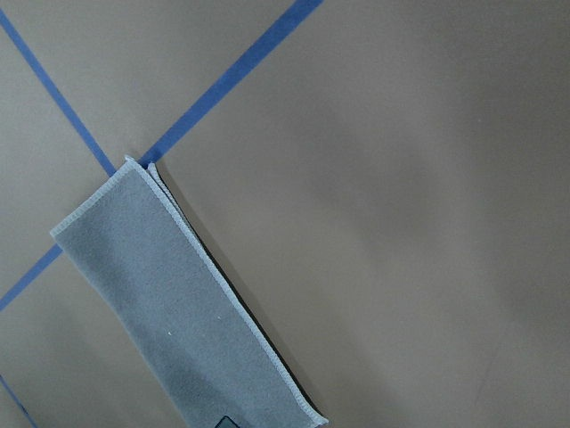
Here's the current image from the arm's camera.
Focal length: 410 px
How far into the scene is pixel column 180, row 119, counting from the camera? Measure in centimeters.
Depth: 27 cm.
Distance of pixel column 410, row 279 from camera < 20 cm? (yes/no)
No.
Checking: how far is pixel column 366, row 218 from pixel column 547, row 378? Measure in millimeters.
Around 134 mm.
